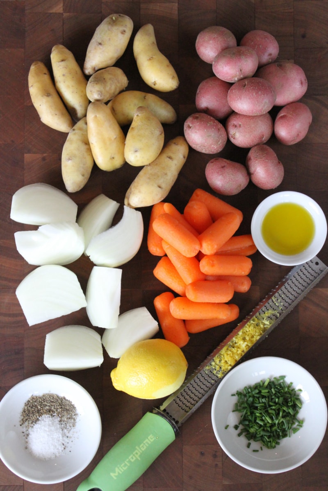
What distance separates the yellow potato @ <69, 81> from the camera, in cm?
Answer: Looks like 57 centimetres.
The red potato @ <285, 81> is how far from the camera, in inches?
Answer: Maybe 22 inches.
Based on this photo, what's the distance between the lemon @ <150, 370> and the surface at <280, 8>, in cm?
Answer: Somewhere around 40 centimetres.
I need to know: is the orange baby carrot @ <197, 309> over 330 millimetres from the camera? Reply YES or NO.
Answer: YES
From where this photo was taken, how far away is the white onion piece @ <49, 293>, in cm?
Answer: About 57 centimetres.
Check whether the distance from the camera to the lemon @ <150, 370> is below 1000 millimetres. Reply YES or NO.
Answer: YES
